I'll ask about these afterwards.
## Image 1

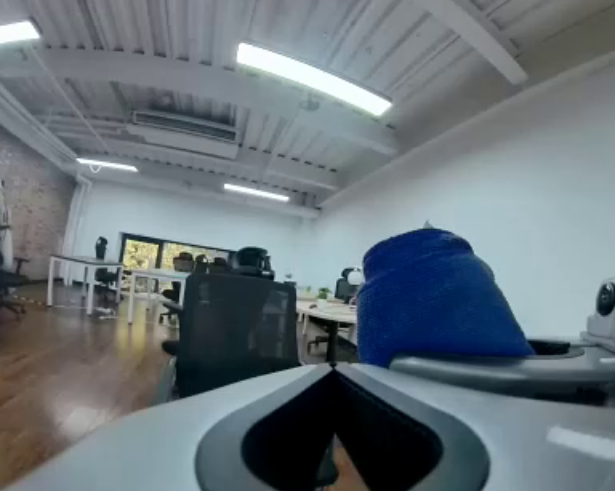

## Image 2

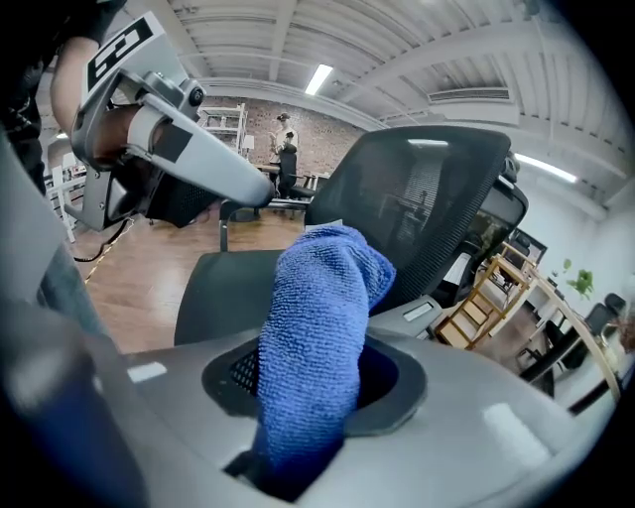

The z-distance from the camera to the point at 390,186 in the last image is 0.3 m.
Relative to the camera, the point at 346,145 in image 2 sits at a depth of 3.8 m.
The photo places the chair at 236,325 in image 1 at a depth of 1.0 m.
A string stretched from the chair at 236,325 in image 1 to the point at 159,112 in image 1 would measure 3.2 m.
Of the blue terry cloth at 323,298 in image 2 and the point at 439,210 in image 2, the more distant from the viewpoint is the point at 439,210 in image 2.
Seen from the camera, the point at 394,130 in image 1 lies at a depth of 2.9 m.
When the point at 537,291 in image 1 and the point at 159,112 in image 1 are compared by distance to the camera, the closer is the point at 537,291 in image 1.
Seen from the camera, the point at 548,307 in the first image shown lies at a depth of 1.2 m.
